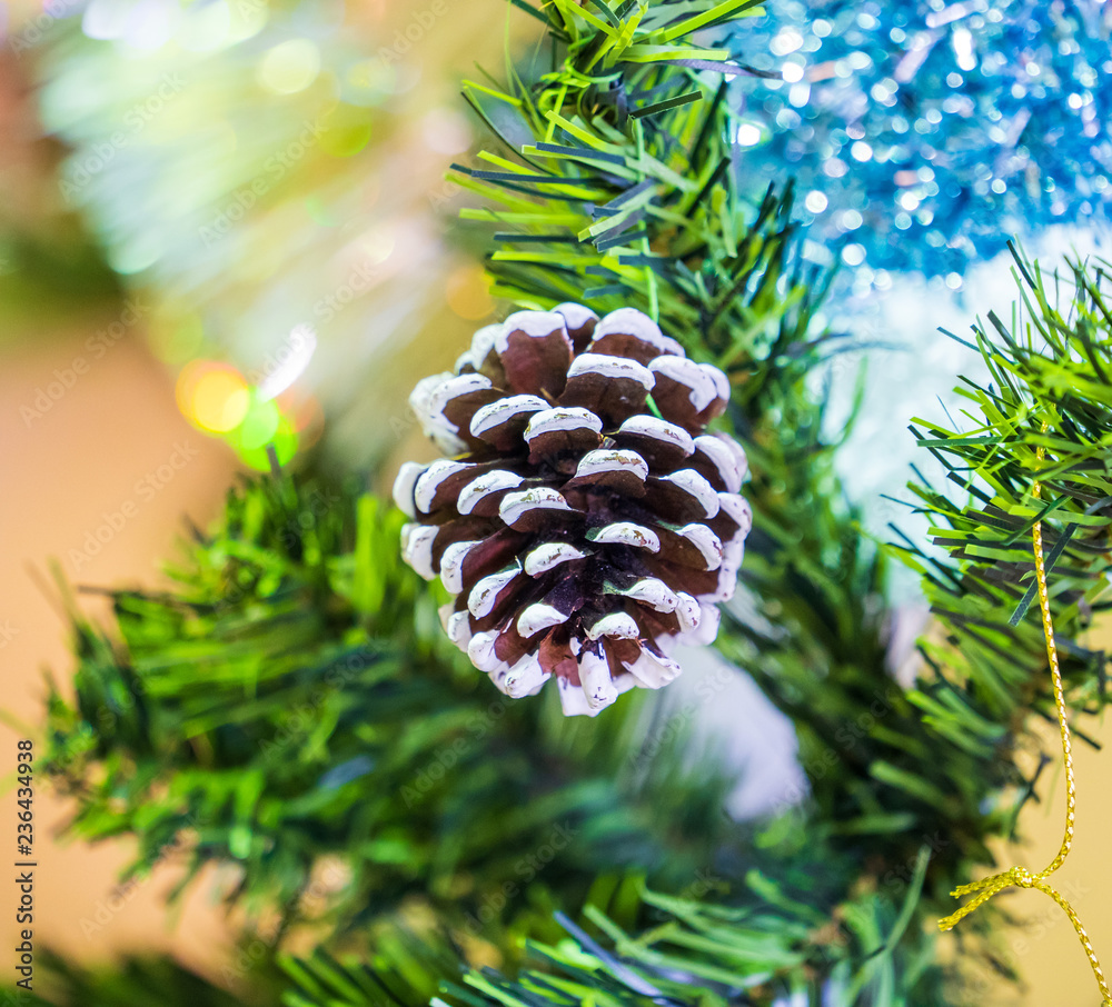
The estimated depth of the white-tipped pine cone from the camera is 5 in.
